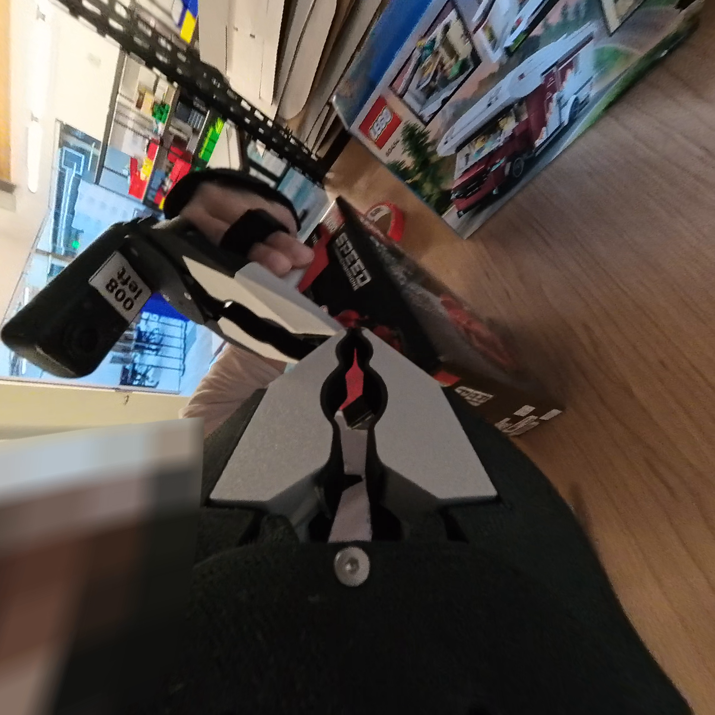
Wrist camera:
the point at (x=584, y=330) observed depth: 0.305 m
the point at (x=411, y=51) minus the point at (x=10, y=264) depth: -4.196 m
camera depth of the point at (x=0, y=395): 3.421 m
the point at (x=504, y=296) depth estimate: 0.369 m
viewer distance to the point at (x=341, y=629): 0.043 m
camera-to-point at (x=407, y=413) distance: 0.086 m
